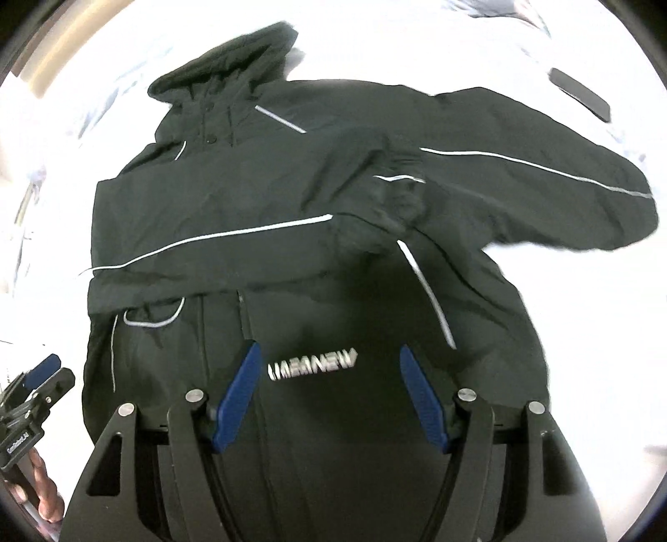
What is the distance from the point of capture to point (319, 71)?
0.948 ft

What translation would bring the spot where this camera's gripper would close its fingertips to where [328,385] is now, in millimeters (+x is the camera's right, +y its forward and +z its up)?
(-4, 37, -38)

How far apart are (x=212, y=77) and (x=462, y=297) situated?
474 millimetres

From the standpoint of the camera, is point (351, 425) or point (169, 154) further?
point (169, 154)

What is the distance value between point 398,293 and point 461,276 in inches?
1.90

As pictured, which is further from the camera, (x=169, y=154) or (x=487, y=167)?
(x=169, y=154)

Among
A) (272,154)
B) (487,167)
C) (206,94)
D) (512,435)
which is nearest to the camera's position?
(512,435)

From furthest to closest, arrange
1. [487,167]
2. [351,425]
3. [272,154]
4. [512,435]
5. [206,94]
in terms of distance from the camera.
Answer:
[206,94], [272,154], [487,167], [351,425], [512,435]

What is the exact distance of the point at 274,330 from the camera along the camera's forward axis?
7.30 inches

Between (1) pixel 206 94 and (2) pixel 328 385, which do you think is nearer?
(2) pixel 328 385

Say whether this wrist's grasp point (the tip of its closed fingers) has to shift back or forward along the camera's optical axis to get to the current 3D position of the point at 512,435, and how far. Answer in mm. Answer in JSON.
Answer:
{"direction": "back", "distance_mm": 72}

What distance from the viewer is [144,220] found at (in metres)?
0.244

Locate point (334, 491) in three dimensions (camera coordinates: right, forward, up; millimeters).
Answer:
(1, 135, -150)

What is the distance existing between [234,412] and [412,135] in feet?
0.839

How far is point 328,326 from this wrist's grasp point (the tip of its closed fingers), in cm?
5.1

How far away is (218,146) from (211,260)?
0.144 meters

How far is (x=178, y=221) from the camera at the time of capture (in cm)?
23.4

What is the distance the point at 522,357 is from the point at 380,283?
122 millimetres

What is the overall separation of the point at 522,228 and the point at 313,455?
232 millimetres

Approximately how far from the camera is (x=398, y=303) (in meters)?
0.178

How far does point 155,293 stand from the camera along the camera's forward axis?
21.5 cm

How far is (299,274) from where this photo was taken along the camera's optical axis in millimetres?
196

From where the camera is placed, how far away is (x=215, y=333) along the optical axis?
0.192m

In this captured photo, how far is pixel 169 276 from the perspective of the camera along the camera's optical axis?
0.712 ft

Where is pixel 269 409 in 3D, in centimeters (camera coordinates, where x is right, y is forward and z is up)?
(-4.5, 16.5, -9.5)

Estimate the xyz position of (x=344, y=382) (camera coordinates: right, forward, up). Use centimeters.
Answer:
(0.8, 16.5, -7.1)

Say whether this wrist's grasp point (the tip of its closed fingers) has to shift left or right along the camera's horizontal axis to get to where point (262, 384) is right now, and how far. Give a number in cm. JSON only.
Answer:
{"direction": "left", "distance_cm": 5.2}
